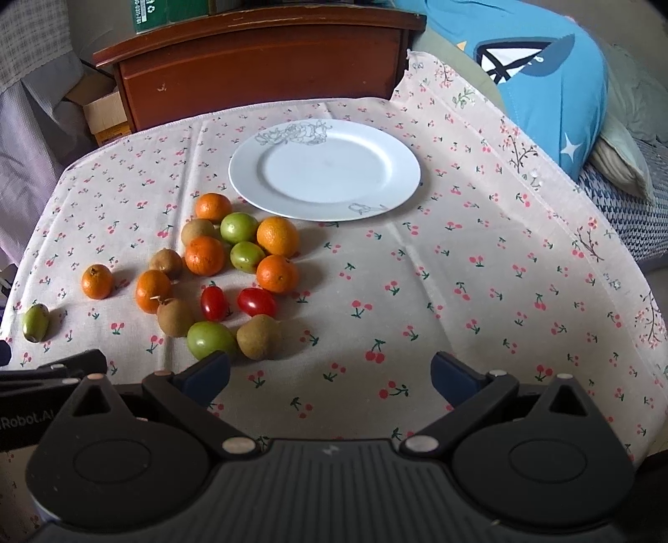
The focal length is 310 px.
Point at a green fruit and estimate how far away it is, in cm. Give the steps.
Pixel: (237, 227)
Opposite edges: (232, 244), (243, 213)
Apparent size = sqrt((243 - 232)^2 + (244 - 213)^2) = 33 px
Actual size ≈ 2.7 cm
Distance = focal length * actual size / apparent size = 310 * 2.7 / 33 = 25.4 cm
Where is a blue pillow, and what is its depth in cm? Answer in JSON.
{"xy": [548, 70], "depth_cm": 18.2}
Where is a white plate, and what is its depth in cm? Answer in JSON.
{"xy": [314, 168], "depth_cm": 32.0}
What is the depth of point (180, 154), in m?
0.35
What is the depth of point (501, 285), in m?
0.23
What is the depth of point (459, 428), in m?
0.06
